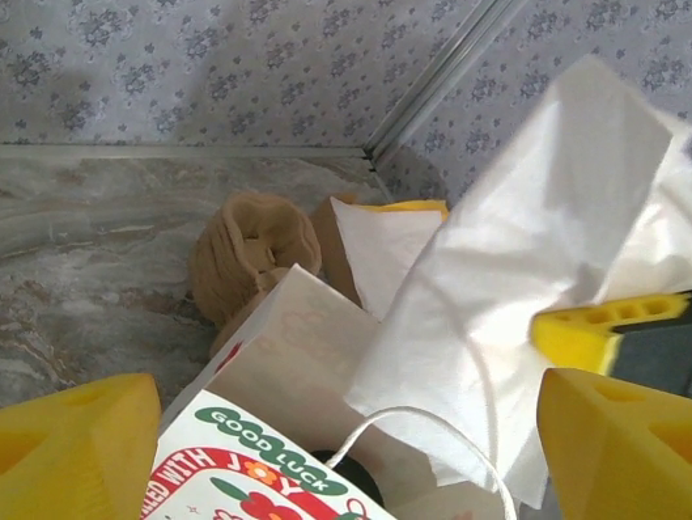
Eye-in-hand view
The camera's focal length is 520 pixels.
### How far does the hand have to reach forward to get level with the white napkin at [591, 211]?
5.0 in

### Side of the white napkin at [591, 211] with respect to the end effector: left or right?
Right

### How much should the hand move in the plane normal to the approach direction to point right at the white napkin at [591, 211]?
Right 4.1 in, down 1.0 in

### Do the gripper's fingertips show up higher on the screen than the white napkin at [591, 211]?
No

